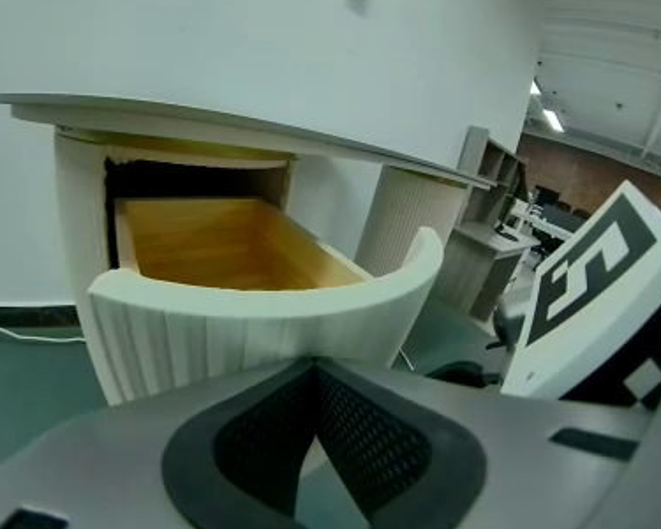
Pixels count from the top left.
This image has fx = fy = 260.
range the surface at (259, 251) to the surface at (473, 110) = 152.9 centimeters.
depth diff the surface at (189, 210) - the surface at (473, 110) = -94.8 centimeters.
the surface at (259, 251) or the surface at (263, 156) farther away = The surface at (259, 251).
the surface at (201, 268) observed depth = 36.4 centimeters.
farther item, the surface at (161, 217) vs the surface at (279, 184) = The surface at (279, 184).
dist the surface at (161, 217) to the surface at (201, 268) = 9.5 centimeters.
